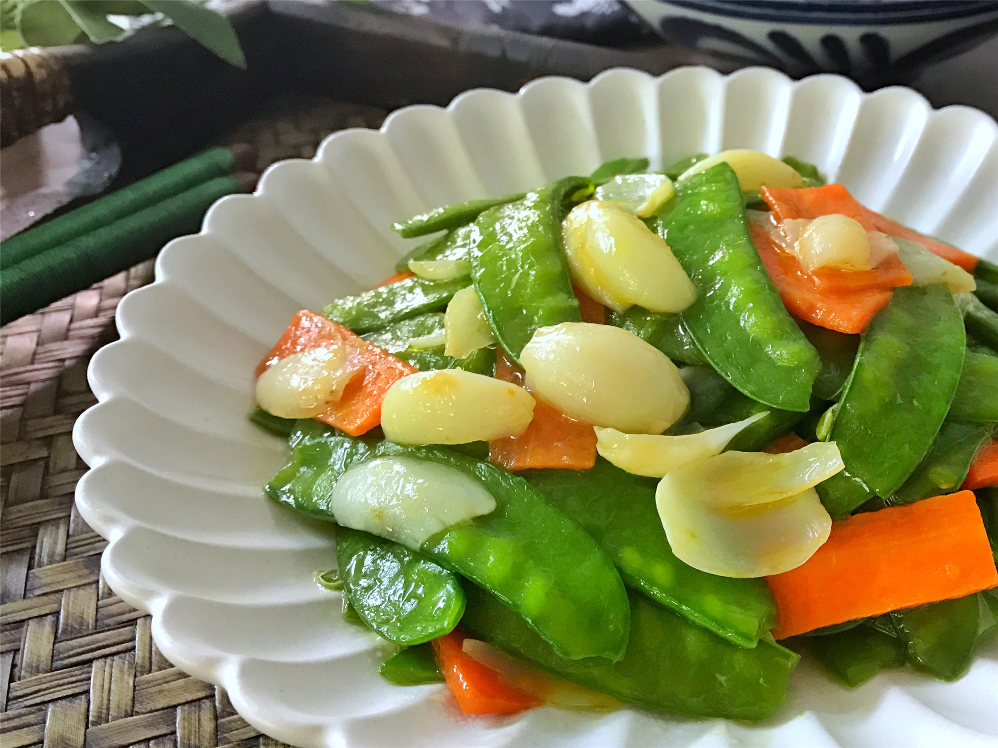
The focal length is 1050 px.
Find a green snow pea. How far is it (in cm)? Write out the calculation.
Location: (488, 543)
Edges: (290, 438), (625, 615)
Span in pixels = sqrt((625 - 290)**2 + (615 - 438)**2) = 379 px
Real span ~ 6.8 cm
Distance from the camera = focal length * real span / span in pixels = 1050 * 6.8 / 379 = 18.8 cm
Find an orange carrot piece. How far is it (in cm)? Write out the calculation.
Location: (859, 212)
Edges: (763, 188), (977, 258)
Span in pixels = sqrt((977 - 763)**2 + (258 - 188)**2) = 225 px
Real span ~ 5.2 cm
Distance from the camera = focal length * real span / span in pixels = 1050 * 5.2 / 225 = 24.3 cm
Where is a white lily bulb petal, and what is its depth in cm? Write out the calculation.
Location: (748, 510)
Edges: (664, 528), (842, 466)
Span in pixels = sqrt((842 - 664)**2 + (528 - 466)**2) = 188 px
Real span ~ 3.4 cm
Distance from the camera = focal length * real span / span in pixels = 1050 * 3.4 / 188 = 19.0 cm
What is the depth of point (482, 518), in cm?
19.3
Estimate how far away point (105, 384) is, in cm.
21.5
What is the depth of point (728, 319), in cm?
20.9
